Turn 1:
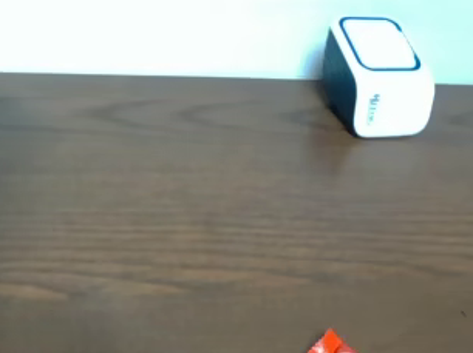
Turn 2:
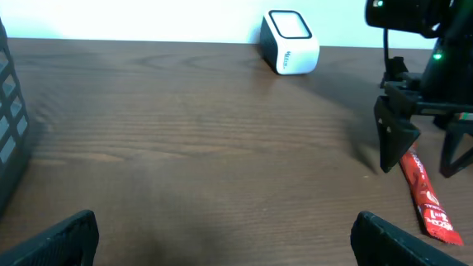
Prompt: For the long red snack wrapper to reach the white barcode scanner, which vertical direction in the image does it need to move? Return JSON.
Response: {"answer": "up"}

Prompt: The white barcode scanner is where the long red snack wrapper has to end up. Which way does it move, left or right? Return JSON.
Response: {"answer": "left"}

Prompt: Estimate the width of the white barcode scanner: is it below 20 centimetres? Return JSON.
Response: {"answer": true}

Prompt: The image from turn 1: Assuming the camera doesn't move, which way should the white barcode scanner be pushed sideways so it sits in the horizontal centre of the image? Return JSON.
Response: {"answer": "left"}

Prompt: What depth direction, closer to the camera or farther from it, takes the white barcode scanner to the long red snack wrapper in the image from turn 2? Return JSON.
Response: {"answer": "closer"}

